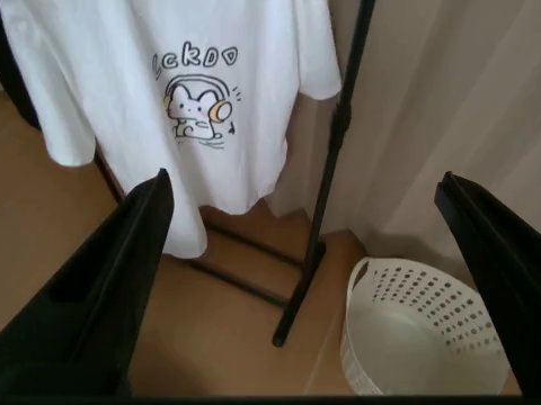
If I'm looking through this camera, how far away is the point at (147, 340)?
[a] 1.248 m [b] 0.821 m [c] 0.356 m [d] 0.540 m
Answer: a
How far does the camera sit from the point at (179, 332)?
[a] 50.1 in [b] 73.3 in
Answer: a
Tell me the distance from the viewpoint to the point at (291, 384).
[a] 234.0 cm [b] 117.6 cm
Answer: b
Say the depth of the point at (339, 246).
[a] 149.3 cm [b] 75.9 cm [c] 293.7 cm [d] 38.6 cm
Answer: a
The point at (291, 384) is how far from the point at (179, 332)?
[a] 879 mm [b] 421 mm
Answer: b
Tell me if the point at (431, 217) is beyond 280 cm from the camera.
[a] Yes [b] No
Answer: b
